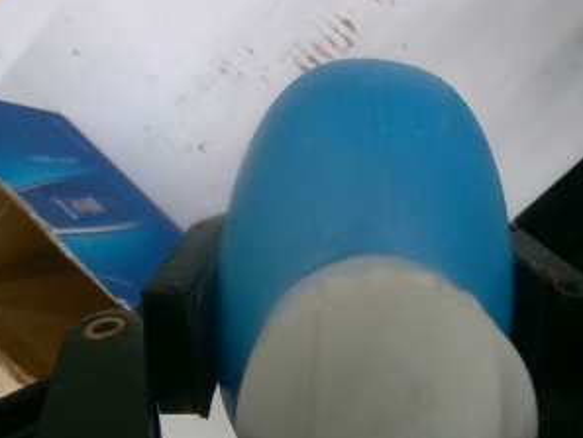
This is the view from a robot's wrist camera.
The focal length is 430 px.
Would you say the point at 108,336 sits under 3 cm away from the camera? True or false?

False.

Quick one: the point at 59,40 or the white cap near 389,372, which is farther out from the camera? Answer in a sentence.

Of the white cap near 389,372 and the point at 59,40, the one sitting further away is the point at 59,40.

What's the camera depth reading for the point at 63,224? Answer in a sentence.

The scene depth at the point at 63,224 is 29 cm.

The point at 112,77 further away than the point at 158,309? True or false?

True.

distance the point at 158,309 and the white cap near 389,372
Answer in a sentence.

The 3D distance between the point at 158,309 and the white cap near 389,372 comes to 4 cm.

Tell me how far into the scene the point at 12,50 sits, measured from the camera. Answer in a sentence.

The estimated depth of the point at 12,50 from the camera is 44 cm.

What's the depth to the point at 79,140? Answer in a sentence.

Relative to the camera, the point at 79,140 sits at a depth of 42 cm.

